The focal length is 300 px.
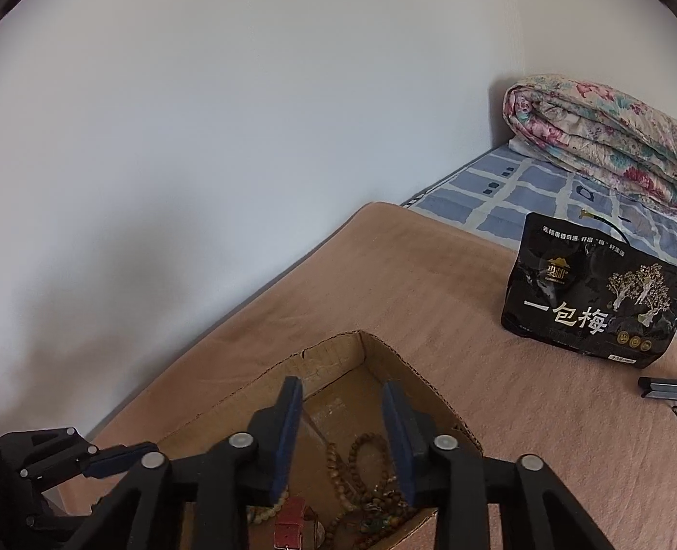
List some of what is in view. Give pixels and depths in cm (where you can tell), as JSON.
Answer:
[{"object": "folded floral quilt", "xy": [606, 141]}, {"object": "open cardboard box", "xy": [437, 397], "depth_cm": 20.5}, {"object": "black snack bag", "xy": [597, 300]}, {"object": "red-strapped watch", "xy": [293, 537], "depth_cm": 14.1}]

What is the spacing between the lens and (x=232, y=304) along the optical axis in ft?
1.37

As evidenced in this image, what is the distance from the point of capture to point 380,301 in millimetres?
380

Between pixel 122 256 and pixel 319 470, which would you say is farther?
pixel 122 256

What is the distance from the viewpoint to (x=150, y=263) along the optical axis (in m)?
0.31

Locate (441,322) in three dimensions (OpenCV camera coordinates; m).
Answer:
(0.123, 0.055, 0.337)

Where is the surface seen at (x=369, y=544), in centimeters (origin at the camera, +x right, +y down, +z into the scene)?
(2.5, 21.1, 16.1)

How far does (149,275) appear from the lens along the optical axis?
0.31 meters

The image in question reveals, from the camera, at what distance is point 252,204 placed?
0.38 metres

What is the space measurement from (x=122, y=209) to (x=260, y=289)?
0.785ft

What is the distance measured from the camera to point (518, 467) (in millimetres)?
60

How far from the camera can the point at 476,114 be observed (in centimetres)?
71.1

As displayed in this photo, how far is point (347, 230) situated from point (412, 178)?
0.23 meters

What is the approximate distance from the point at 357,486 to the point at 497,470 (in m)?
0.19

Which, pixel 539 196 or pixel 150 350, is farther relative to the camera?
pixel 539 196

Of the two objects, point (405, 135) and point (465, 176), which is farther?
point (465, 176)

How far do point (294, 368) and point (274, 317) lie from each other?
0.448 ft

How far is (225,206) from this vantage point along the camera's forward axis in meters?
0.35
